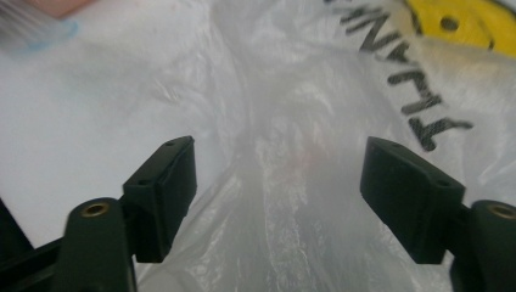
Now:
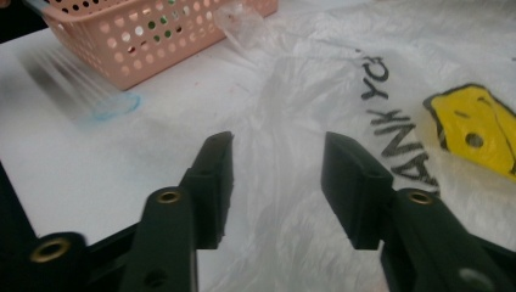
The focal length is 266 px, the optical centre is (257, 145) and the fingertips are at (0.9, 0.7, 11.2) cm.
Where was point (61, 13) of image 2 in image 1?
out of view
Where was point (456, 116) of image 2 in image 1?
[429, 0]
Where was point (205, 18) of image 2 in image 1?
out of view
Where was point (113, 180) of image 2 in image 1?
[49, 100]
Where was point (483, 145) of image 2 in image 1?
[459, 27]
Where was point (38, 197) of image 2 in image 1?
out of view
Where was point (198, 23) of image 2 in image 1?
out of view
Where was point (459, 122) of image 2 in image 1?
[432, 6]
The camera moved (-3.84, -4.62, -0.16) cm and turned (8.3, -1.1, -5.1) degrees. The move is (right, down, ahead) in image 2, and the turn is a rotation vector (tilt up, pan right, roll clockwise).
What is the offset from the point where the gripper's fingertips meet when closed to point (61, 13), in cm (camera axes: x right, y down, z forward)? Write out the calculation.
In image 1: out of view, so can't triangulate
Depth by eye ≈ 23.4 cm
Right of the camera ≈ -17.5 cm
Down from the camera ≈ -11.8 cm
Offset = (right, down, depth) - fingertips = (-17.5, -11.8, 23.4) - (0.9, 0.7, 11.2) = (-18.4, -12.5, 12.2) cm
Would the fingertips close on that exact spot? no
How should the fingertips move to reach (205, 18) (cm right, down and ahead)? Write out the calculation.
In image 1: out of view, so can't triangulate
Depth by eye ≈ 31.6 cm
Right of the camera ≈ -6.3 cm
Down from the camera ≈ -15.2 cm
Offset = (right, down, depth) - fingertips = (-6.3, -15.2, 31.6) - (0.9, 0.7, 11.2) = (-7.2, -15.9, 20.4) cm
Would the fingertips close on that exact spot? no
